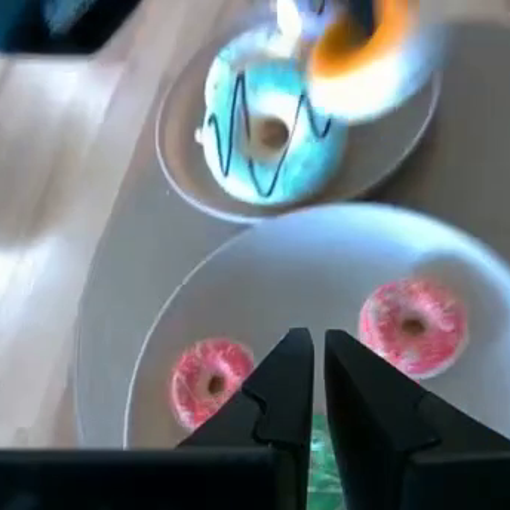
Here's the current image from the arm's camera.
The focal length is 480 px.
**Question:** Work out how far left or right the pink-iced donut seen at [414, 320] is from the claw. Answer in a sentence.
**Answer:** The lateral move that lines the hand up with the pink-iced donut seen at [414, 320] is 5.2 cm right.

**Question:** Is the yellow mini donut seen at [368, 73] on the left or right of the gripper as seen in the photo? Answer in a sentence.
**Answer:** Relative to the end effector, the yellow mini donut seen at [368, 73] falls on the right.

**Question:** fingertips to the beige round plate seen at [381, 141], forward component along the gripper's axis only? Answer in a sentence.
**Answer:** Along where the gripper points, the separation between its tips and the beige round plate seen at [381, 141] is 20.6 cm.

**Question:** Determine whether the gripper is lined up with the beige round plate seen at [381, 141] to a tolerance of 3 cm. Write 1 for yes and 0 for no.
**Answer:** 0

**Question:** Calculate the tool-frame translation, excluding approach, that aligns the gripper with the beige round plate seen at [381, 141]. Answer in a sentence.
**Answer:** In the gripper frame, pointing the fingers straight at the beige round plate seen at [381, 141] calls for a shift of 5.1 cm right and 3.0 cm up.

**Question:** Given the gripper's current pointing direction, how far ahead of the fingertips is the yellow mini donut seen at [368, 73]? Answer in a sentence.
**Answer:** The gripper's remaining advance to be level with the yellow mini donut seen at [368, 73] is 5.3 cm.

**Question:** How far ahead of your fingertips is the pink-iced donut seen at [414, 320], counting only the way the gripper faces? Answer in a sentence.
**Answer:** Moving straight along its axis, the tool tip reaches the level of the pink-iced donut seen at [414, 320] after 10.6 cm.

